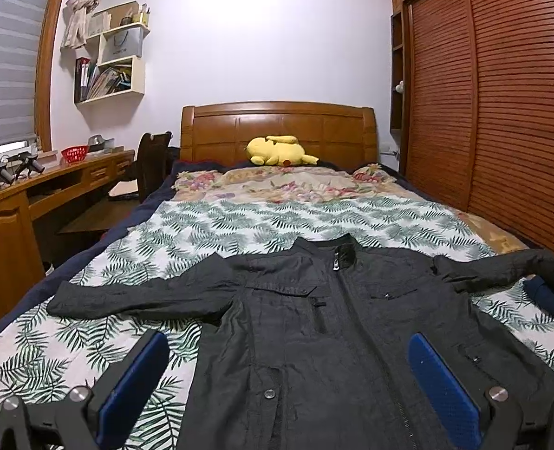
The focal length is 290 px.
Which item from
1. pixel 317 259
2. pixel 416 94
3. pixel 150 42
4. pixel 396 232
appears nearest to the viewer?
pixel 317 259

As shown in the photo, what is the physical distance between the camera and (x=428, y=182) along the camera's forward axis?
1492 mm

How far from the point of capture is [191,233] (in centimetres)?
87.4

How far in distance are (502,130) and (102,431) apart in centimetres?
132.1

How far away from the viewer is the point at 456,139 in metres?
1.190

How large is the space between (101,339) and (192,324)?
6.73 inches

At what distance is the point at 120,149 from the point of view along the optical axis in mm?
1967

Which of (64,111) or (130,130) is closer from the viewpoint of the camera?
(64,111)

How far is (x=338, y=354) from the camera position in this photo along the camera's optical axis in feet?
1.210

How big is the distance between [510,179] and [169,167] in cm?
185.9

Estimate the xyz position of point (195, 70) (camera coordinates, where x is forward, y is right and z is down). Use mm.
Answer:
(1890, -624, -1179)

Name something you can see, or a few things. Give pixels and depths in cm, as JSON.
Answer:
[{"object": "slatted wardrobe", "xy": [515, 104], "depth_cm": 73.9}, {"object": "bed", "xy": [292, 225], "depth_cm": 97.2}, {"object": "dark grey zip jacket", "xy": [329, 350], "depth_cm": 38.0}, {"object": "yellow plush", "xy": [278, 150], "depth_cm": 182.6}]

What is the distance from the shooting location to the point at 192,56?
1.846 m

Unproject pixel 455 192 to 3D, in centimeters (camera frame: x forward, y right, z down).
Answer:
(123.7, 89.1, -18.0)

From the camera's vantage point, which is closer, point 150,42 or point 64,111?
point 64,111

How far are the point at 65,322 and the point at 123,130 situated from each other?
2.012m

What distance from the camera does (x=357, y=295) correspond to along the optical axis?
54.7 centimetres

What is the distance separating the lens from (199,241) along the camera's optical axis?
819 mm
